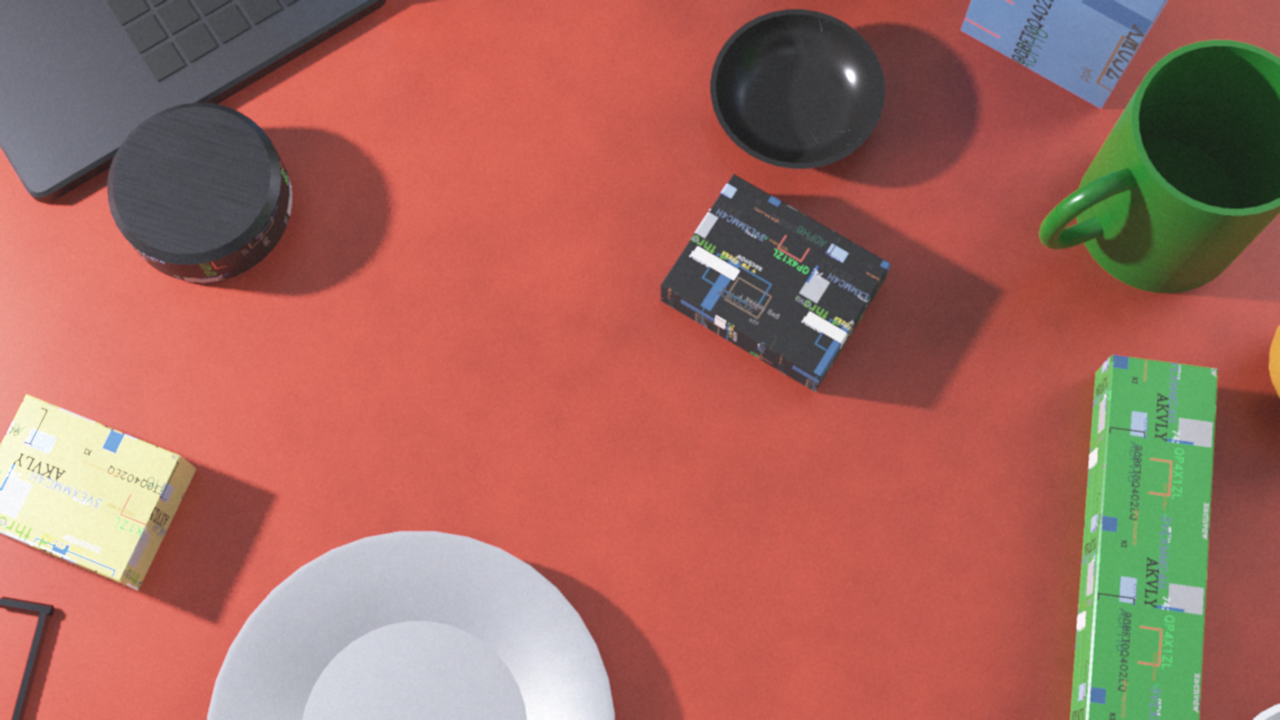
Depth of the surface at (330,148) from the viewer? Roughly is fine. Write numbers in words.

Eight hundred seventy-two millimetres

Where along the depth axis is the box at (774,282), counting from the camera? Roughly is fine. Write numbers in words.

Eight hundred twenty-one millimetres

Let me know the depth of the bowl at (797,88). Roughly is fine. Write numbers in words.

Eight hundred seventy-four millimetres

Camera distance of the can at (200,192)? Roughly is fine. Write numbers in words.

Eight hundred twenty-nine millimetres

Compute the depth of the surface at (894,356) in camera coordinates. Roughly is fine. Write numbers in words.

Eight hundred thirty-eight millimetres

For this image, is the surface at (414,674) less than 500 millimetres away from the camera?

No

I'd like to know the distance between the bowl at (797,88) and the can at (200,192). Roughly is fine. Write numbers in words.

Three hundred two millimetres

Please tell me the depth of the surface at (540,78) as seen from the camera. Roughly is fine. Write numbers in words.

Eight hundred eighty-two millimetres

